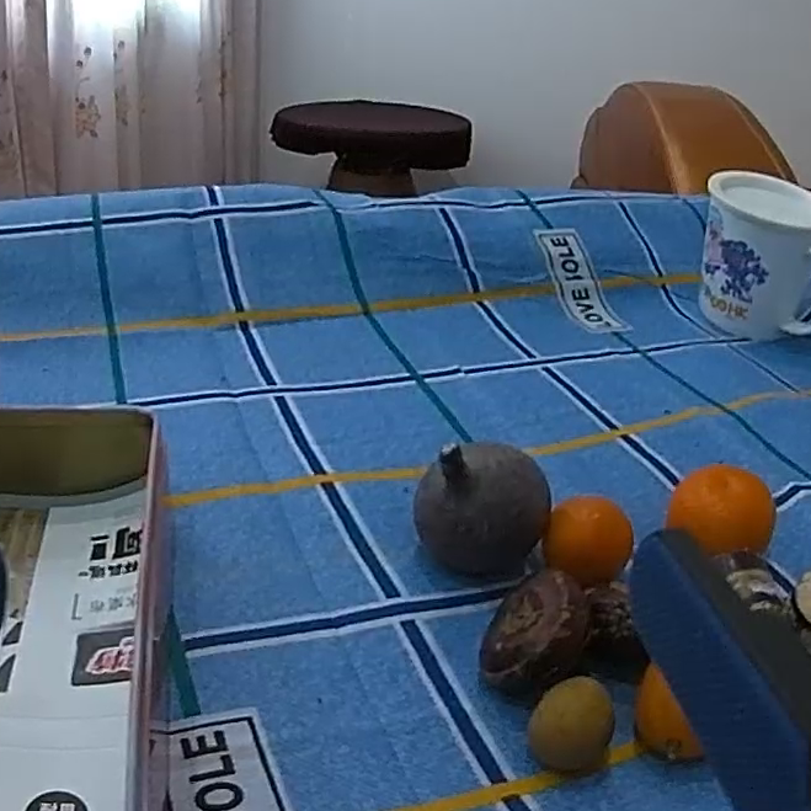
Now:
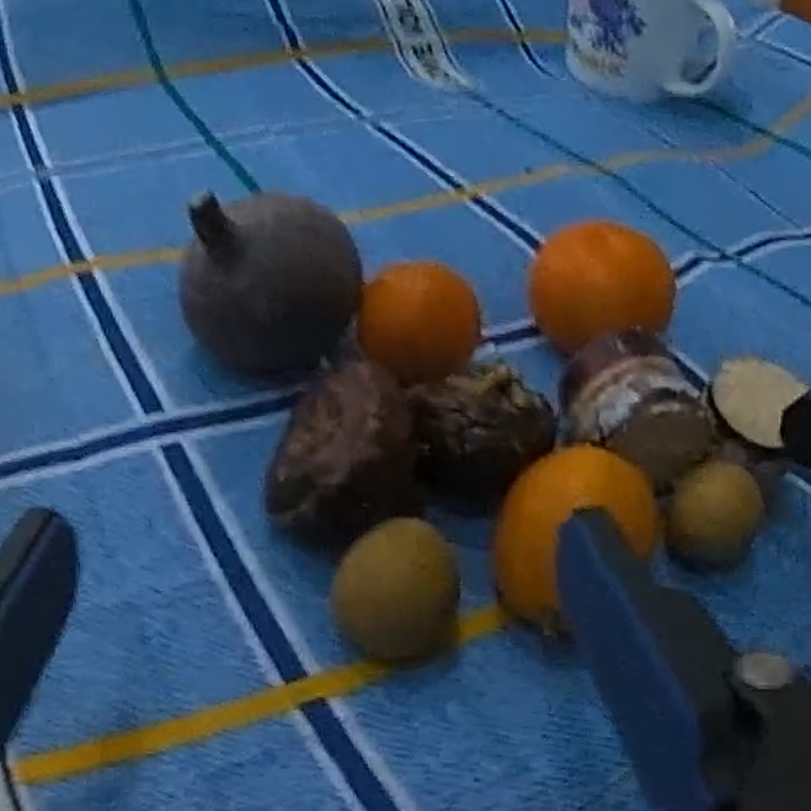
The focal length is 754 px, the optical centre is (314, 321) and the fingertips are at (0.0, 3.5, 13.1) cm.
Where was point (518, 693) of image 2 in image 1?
[646, 796]
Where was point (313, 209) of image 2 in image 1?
[521, 458]
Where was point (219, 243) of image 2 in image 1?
[457, 480]
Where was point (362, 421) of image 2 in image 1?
[557, 613]
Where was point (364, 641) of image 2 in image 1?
[547, 759]
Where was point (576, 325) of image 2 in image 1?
[701, 547]
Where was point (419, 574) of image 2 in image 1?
[590, 713]
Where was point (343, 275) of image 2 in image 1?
[539, 507]
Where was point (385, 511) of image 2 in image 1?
[567, 673]
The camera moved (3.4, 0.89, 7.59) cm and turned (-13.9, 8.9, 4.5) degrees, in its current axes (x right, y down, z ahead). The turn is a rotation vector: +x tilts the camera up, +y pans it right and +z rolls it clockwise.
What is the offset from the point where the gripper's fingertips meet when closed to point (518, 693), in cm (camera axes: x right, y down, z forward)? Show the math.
In image 1: (646, 796)
Lens distortion: too large to triangulate
Depth ≈ 13.5 cm
Right of the camera ≈ 4.1 cm
Down from the camera ≈ 7.5 cm
From the fingertips = (right, down, depth) - fingertips = (4.1, 7.5, 13.5) - (0.0, 3.5, 13.1) = (4.1, 4.0, 0.4) cm
Would closing now pinch that exact spot? no
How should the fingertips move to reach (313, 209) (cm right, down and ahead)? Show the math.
In image 1: (521, 458)
Lens distortion: too large to triangulate
Depth ≈ 20.2 cm
Right of the camera = (x - centre x) × depth / focal length = (313 - 314) × 20.2 / 754 = 0.0 cm
Down from the camera = (y - centre y) × depth / focal length = (209 - 321) × 20.2 / 754 = -3.0 cm
From the fingertips = (right, down, depth) - fingertips = (0.0, -3.0, 20.2) - (0.0, 3.5, 13.1) = (0.0, -6.5, 7.1) cm
Would closing now pinch that exact spot? no
